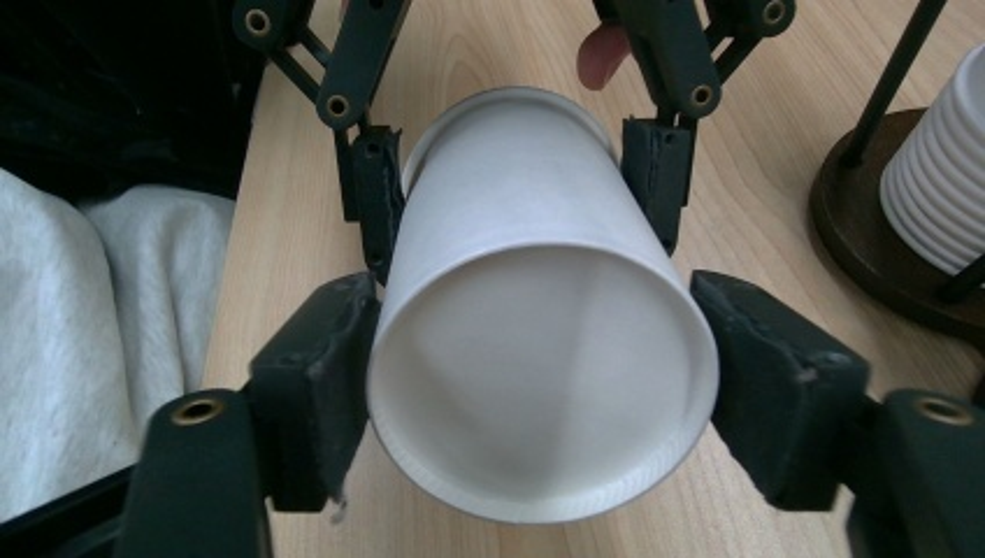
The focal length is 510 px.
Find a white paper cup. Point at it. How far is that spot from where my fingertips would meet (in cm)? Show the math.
Where the fingertips would meet: at (531, 308), depth ≈ 11.2 cm
White paper cup: at (544, 363), depth ≈ 7.5 cm
Ahead = object depth − fingertip depth = 7.5 − 11.2 = -3.7 cm
Right of the fingertips ≈ -0.1 cm
Down from the fingertips ≈ 0.6 cm
Distance = √(ahead² + right² + down²) = √((-3.7)² + (-0.1)² + 0.6²) = 3.7 cm
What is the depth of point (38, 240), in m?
0.21
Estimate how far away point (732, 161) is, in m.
0.23
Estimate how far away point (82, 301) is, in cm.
20.3
